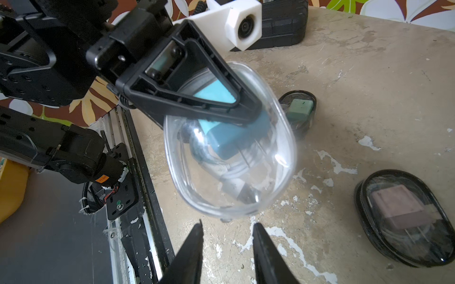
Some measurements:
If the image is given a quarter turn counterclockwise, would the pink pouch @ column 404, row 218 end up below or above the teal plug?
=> above
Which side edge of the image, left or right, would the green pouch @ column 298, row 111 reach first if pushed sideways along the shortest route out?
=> right
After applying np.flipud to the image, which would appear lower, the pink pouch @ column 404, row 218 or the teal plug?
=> the teal plug
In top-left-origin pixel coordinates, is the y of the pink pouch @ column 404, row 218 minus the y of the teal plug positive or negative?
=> positive
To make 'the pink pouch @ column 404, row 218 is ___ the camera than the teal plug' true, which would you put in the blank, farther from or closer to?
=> farther from
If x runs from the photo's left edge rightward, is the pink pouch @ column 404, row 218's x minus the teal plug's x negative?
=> no
